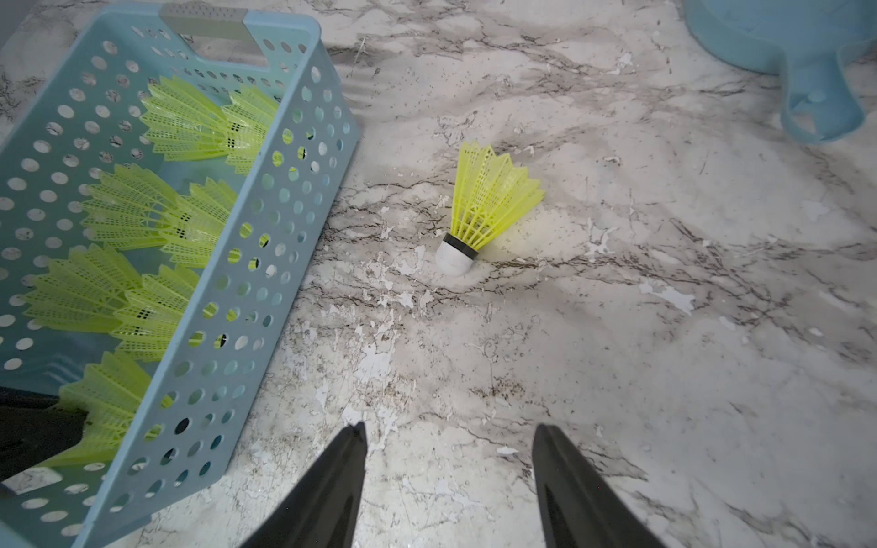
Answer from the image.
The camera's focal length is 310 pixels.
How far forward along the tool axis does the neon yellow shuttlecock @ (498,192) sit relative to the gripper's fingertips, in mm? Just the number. 125
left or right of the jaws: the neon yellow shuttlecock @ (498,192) right
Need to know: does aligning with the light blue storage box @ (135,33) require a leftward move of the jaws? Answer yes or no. yes
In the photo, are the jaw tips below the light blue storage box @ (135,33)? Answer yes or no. yes
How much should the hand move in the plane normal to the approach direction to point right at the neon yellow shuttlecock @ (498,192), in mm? right 33, up 45
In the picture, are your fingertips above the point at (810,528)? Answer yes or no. yes
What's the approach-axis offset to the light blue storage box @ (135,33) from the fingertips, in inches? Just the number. 9.0
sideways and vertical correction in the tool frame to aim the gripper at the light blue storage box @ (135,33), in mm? left 243, up 137
